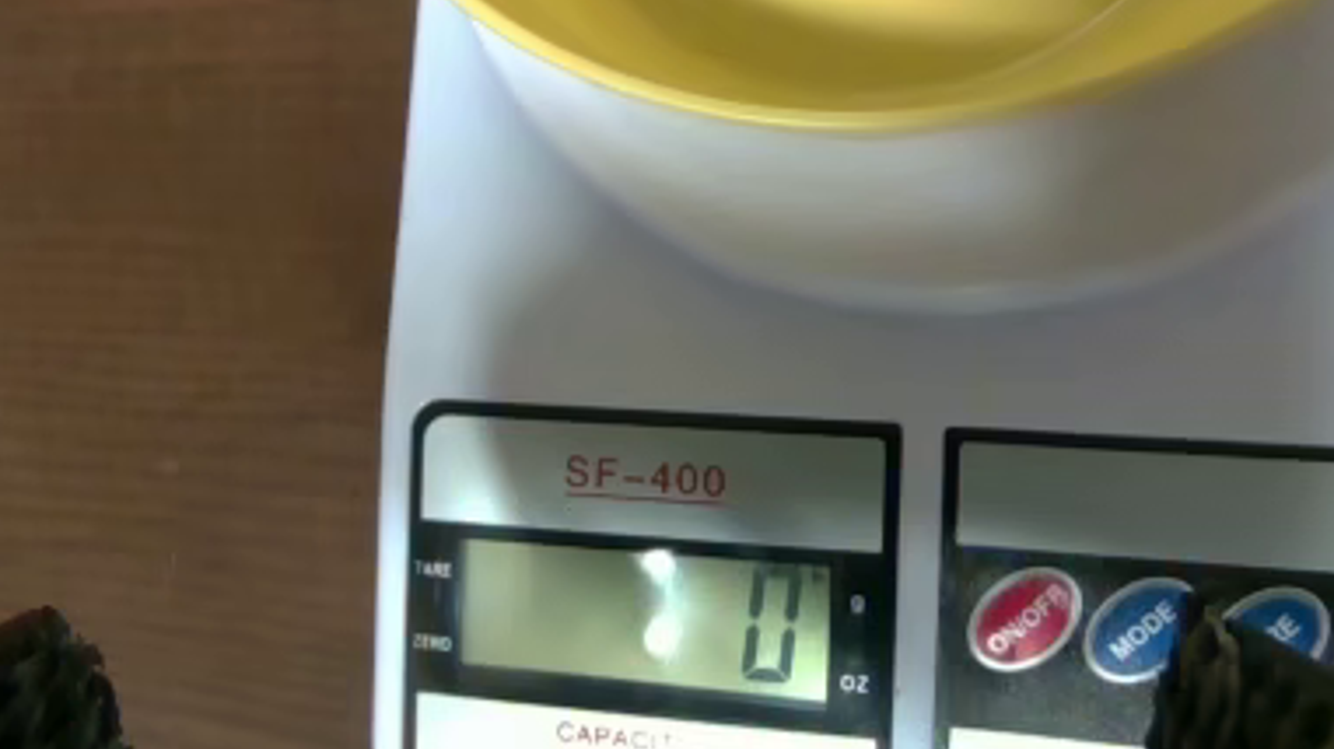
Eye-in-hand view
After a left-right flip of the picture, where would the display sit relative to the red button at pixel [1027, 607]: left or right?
right
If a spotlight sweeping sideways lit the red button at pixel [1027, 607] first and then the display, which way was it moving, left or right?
left
